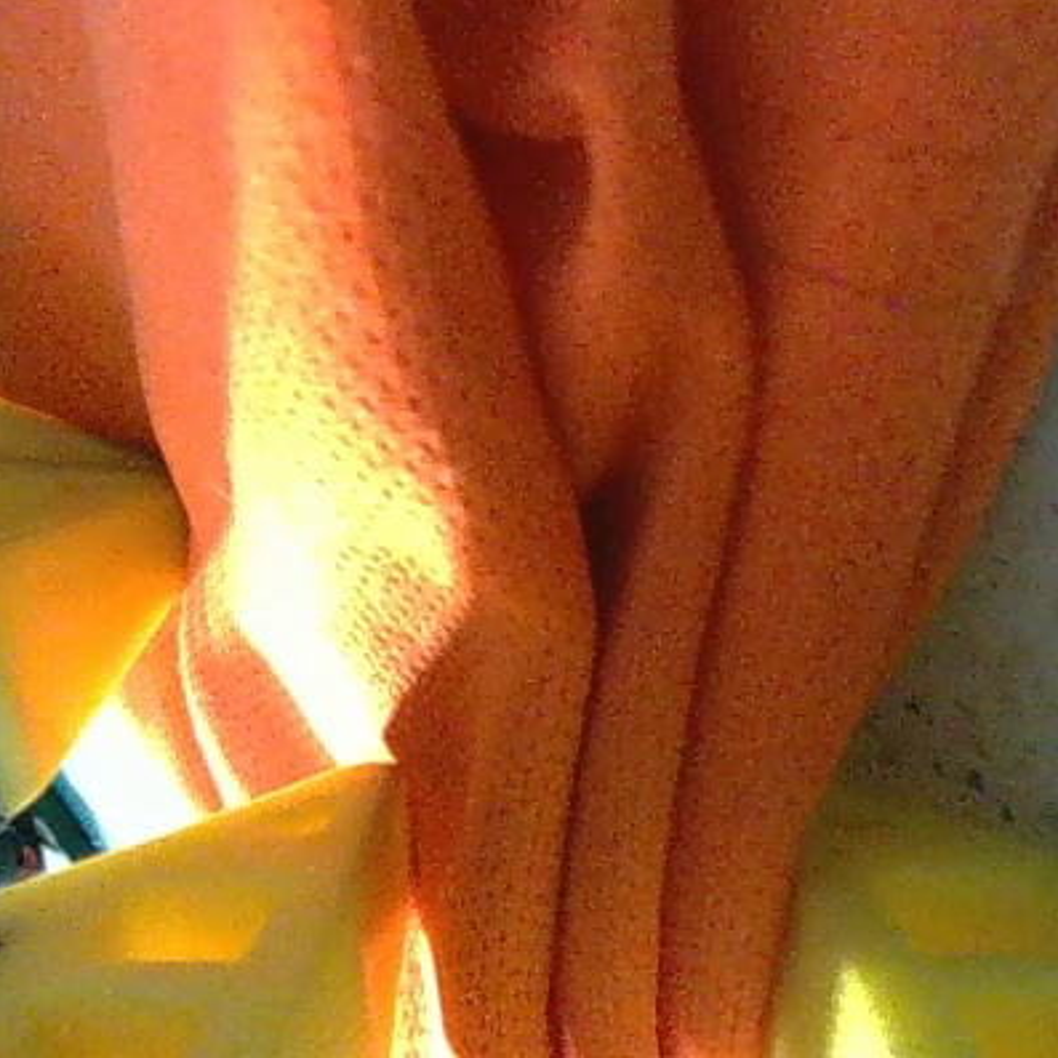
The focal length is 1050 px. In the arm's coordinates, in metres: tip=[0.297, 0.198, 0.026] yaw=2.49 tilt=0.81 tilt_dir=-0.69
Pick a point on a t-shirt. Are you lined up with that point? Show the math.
T-shirt: at (579, 310)
Spot straight below the gripper: (568, 816)
Offset right in the picture ≈ 0.004 m
Offset up in the picture ≈ 0.049 m
Picture right, in the arm's axes = (cos(yaw), sin(yaw)) = (cos(2.49), sin(2.49)) = (-0.795, 0.606)
Picture up, in the arm's axes = (-sin(yaw), cos(yaw)) = (-0.606, -0.795)
Move = offset right × picture right + offset up × picture up = 0.004 × (-0.795, 0.606) + 0.049 × (-0.606, -0.795) = (-0.033, -0.037) m
New position = tip + move = (0.297, 0.198) + (-0.033, -0.037) = (0.264, 0.161) m
Distance to move = √((-0.033)² + (-0.037)²) = 0.050 m
Lined up (within 0.02 m)? 0.050 ≥ 0.02, so no
